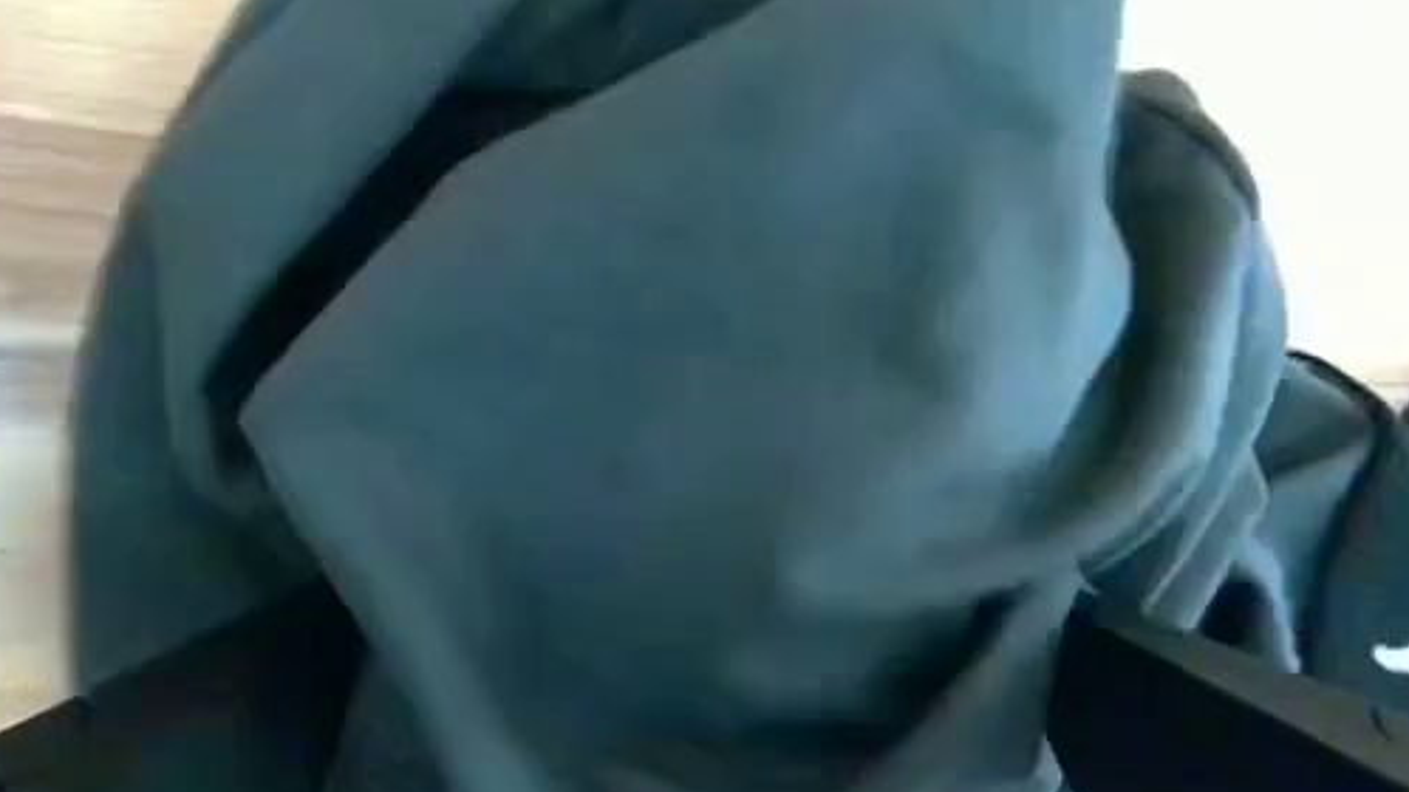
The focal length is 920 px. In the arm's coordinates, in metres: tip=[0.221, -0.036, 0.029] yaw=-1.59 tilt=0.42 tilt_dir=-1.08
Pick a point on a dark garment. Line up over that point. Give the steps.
Dark garment: pixel (737, 487)
Where the gripper would land: (684, 625)
Gap right in the picture ≈ -0.003 m
Gap up in the picture ≈ 0.020 m
Picture right, in the arm's axes = (cos(yaw), sin(yaw)) = (cos(-1.59), sin(-1.59)) = (-0.019, -1.000)
Picture up, in the arm's axes = (-sin(yaw), cos(yaw)) = (1.000, -0.019)
Move = gap right * picture right + gap up * picture up = -0.003 * (-0.019, -1.000) + 0.020 * (1.000, -0.019) = (0.020, 0.003) m
Goal = tip + move = (0.221, -0.036) + (0.020, 0.003) = (0.241, -0.033) m
Length of the move = sqrt(0.020^2 + 0.003^2) = 0.02022 m
Lined up already (within 0.02 m)? 0.02022 >= 0.02, so no
